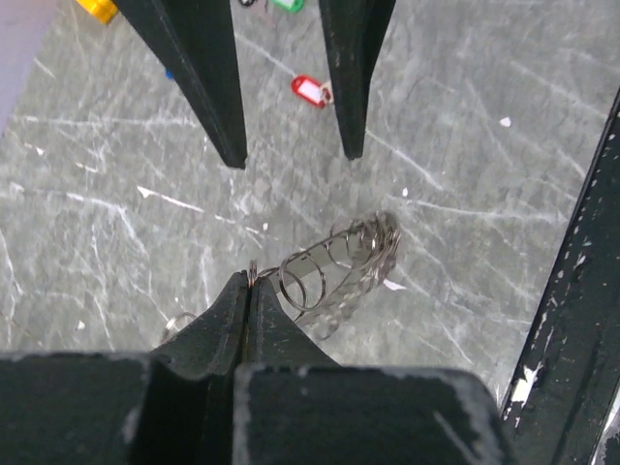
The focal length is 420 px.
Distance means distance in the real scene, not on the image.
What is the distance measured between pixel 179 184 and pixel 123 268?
0.120 meters

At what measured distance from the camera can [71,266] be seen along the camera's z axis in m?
0.496

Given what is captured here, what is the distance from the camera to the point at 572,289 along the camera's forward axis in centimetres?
35.6

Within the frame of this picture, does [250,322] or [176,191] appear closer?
[250,322]

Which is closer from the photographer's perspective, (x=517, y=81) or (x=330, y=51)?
(x=330, y=51)

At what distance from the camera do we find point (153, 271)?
0.463 m

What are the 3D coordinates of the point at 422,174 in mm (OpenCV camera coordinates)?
(105, -54, 403)

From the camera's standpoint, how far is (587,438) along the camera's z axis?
33.3cm

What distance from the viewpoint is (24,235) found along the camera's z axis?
1.725 ft

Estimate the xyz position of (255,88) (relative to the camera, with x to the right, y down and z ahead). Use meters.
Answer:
(-0.062, -0.162, 0.468)

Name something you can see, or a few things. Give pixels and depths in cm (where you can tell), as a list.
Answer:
- green key (287,5)
- keyring (342,260)
- red key (310,92): 44.7 cm

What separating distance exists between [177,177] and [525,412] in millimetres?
407

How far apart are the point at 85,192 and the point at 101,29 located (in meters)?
0.233

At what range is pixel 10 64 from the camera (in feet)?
1.819

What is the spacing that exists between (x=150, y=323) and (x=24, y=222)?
25.0 cm

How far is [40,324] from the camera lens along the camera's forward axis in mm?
493

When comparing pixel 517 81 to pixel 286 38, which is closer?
pixel 517 81

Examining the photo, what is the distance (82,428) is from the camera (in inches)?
1.13
